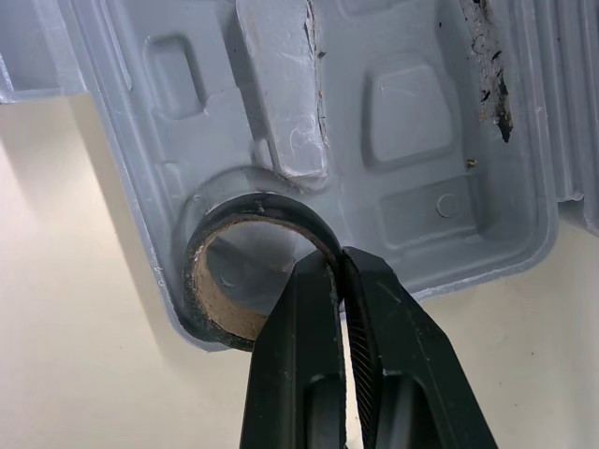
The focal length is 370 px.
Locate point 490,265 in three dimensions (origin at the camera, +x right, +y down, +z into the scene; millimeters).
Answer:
(55, 12, 107)

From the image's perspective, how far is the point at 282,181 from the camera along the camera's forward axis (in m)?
0.104

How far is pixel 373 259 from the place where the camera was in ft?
0.287

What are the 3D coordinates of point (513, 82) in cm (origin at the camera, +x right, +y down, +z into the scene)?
(5.5, -3.7, 9.6)

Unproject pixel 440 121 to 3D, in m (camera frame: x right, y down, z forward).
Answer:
(0.040, -0.030, 0.107)

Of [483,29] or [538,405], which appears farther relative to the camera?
[538,405]

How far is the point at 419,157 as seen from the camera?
10.9cm

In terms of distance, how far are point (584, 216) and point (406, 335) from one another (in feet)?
0.264

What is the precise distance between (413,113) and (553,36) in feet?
0.123

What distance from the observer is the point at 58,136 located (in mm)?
105

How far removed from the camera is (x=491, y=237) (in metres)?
0.112

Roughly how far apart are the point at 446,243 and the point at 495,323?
0.107 feet

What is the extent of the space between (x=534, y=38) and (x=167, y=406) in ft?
0.497

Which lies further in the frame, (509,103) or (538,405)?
(538,405)

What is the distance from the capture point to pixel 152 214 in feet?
0.317

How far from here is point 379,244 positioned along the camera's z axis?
11.4 centimetres

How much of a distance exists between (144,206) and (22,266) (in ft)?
0.170

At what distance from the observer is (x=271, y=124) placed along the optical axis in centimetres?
9.4

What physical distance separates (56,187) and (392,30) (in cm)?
10.8

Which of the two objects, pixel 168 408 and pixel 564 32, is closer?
pixel 564 32

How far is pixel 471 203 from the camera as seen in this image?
0.370 feet
